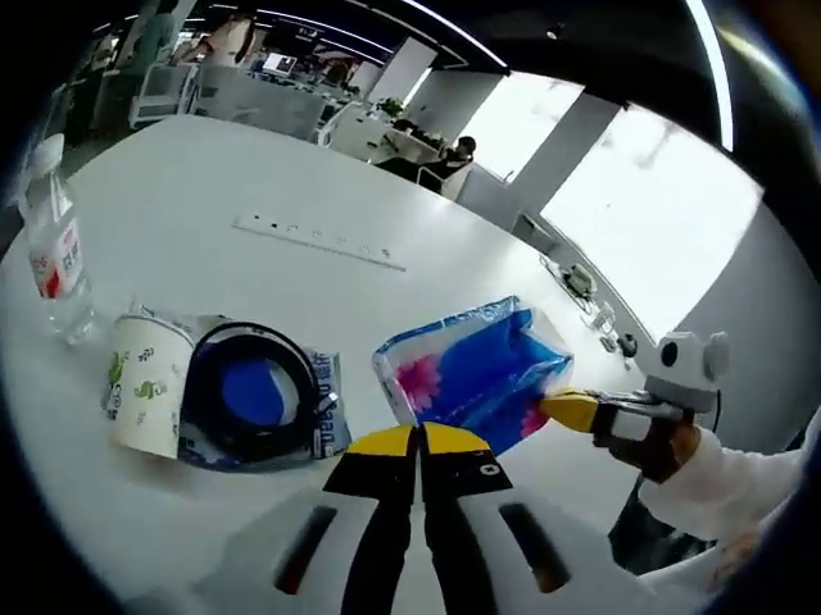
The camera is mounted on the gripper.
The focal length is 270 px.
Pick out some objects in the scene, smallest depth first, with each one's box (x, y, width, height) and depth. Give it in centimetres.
- blue and white packet: [372, 296, 200, 159], 16.4 cm
- blue and white packet: [130, 302, 221, 171], 18.7 cm
- white power strip: [233, 214, 174, 58], 40.1 cm
- green potted plant: [377, 97, 27, 21], 280.4 cm

